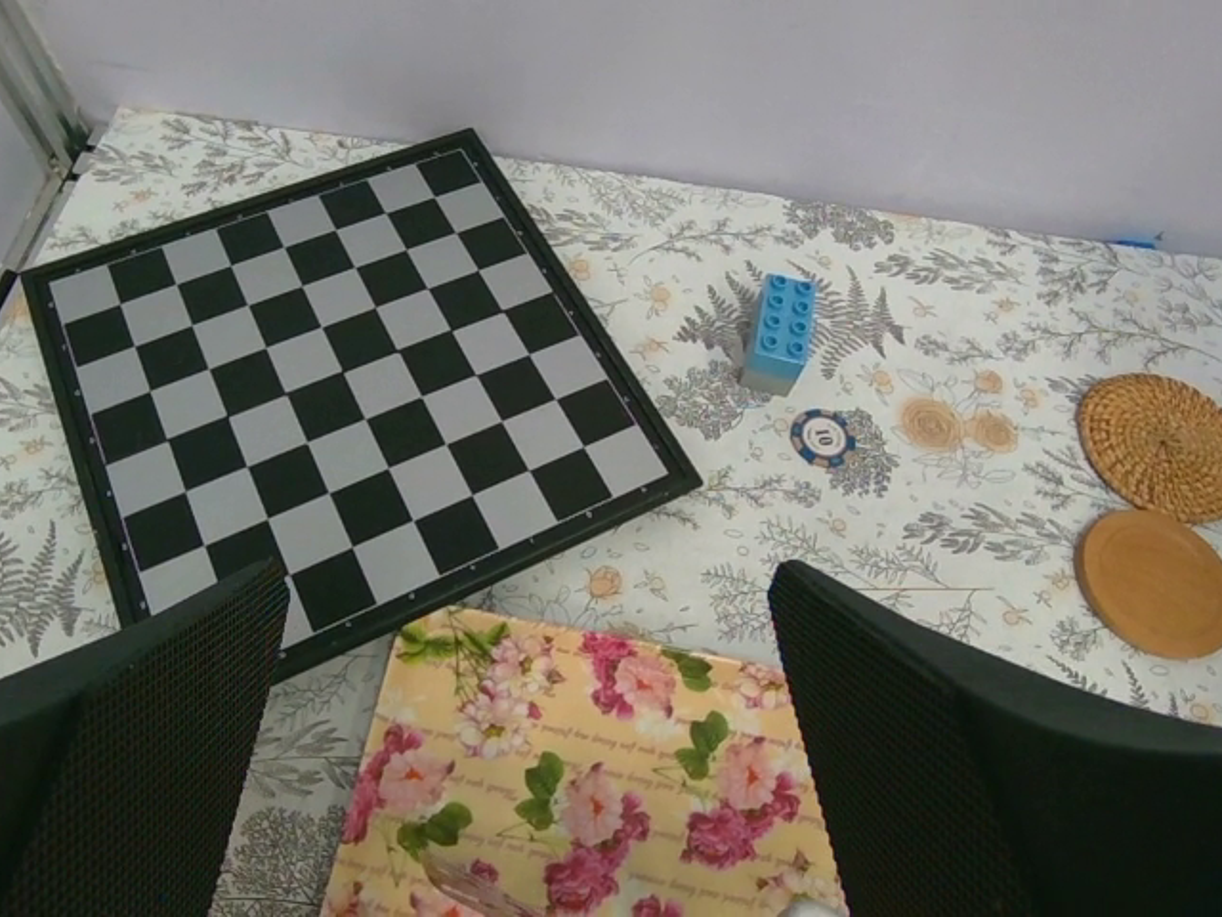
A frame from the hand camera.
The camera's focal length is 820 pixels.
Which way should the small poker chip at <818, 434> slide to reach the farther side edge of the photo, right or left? left
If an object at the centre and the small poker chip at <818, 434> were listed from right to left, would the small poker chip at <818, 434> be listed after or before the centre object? before
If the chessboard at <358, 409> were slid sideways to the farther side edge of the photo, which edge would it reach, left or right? right
